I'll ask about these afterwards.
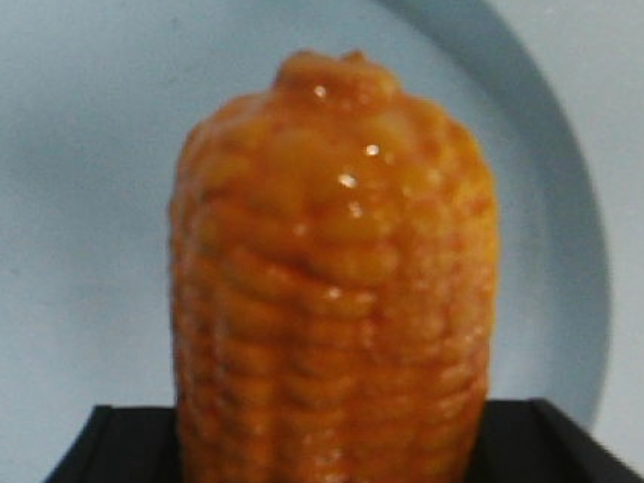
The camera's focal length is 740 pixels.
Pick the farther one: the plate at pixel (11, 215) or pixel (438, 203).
the plate at pixel (11, 215)
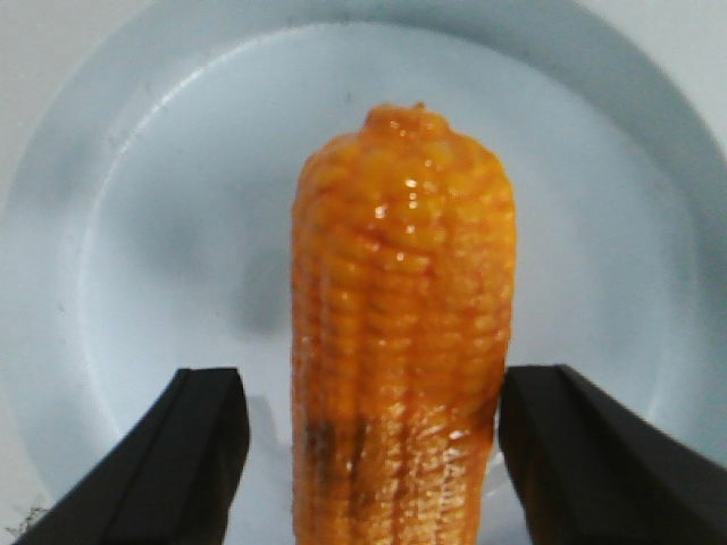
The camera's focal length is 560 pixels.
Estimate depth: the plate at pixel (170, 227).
14.7 cm
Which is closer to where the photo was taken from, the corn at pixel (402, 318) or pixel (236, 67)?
the corn at pixel (402, 318)
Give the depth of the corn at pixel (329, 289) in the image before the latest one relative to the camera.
8.6 cm
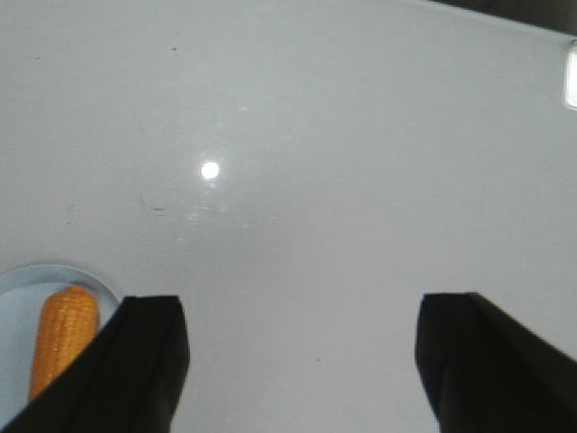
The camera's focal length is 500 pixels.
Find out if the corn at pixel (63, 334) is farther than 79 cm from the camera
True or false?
false
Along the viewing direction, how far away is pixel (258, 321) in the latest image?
50.8 cm
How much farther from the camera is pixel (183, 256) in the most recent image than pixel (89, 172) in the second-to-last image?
38.1 cm
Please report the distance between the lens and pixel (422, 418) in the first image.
9.4 cm
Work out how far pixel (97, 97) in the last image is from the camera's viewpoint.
59.6 cm
